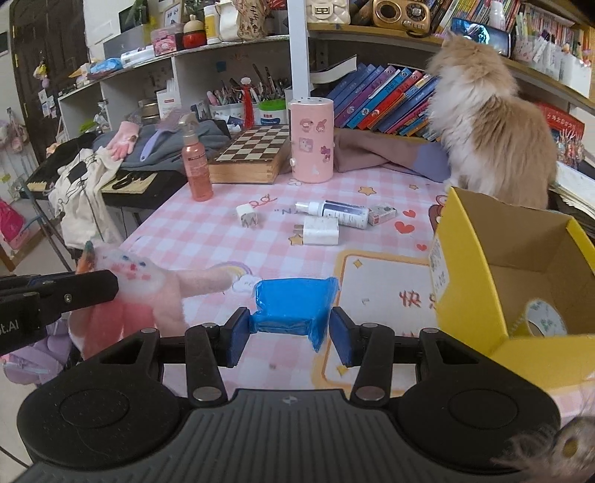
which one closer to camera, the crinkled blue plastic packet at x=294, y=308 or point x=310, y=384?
crinkled blue plastic packet at x=294, y=308

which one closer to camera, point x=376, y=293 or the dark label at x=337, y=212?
point x=376, y=293

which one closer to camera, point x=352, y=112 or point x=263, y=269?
point x=263, y=269

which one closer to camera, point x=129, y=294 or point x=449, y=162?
point x=129, y=294

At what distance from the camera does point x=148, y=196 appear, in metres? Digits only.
0.552

